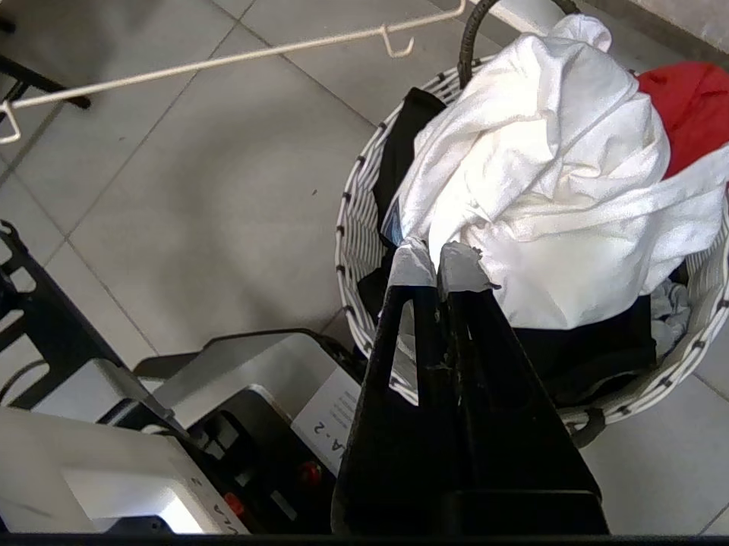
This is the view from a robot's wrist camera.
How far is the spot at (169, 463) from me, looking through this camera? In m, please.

0.368m

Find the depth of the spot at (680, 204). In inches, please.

13.8in

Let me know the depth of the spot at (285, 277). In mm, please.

913mm

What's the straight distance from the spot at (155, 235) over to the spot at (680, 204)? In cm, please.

95.7cm

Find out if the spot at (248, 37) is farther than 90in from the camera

no

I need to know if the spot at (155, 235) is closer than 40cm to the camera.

no

